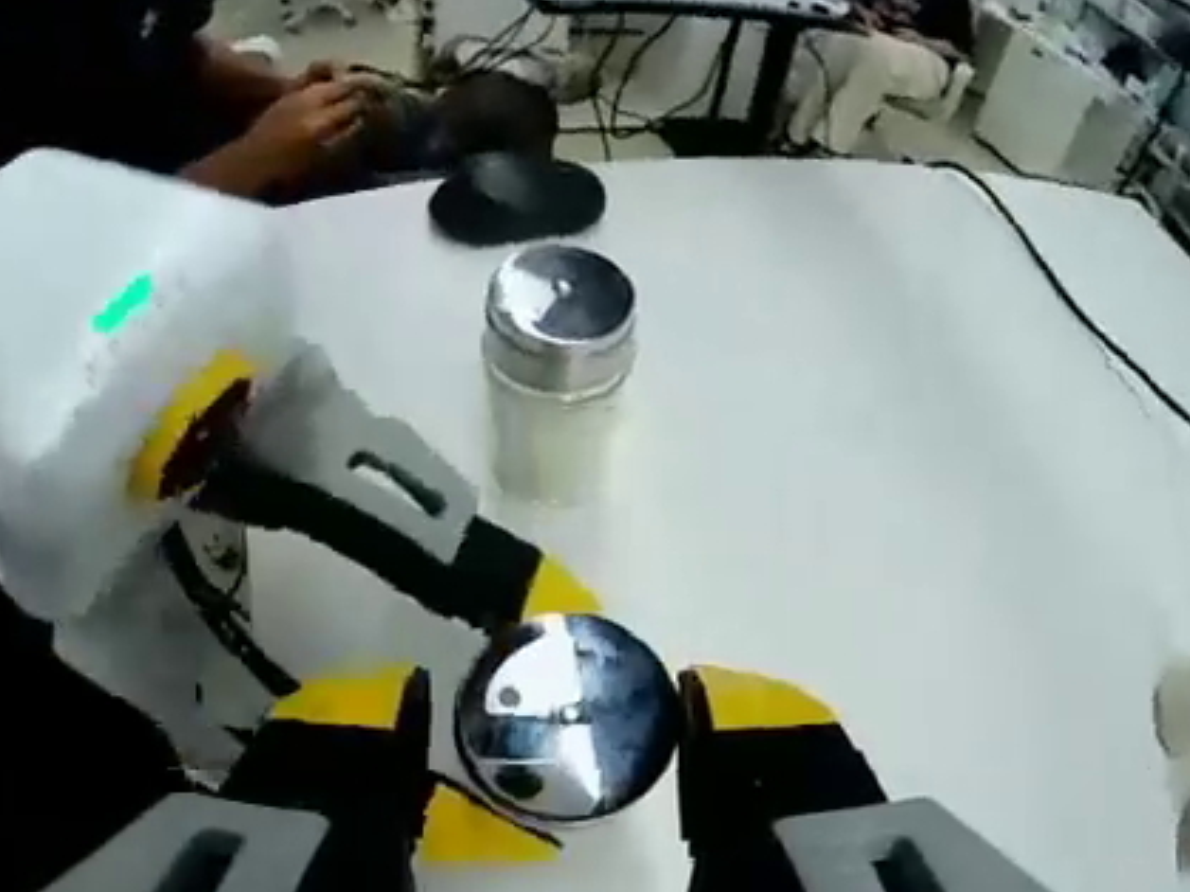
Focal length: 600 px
Question: If the metal lid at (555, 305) and the dark mouse swapped places, would the metal lid look bigger to the camera afterward?
[A] no [B] yes
Answer: [A] no

Question: Suppose a radar at the camera lens pinged once. Would the echo off the metal lid arrive before the echo off the dark mouse?
[A] yes [B] no
Answer: [A] yes

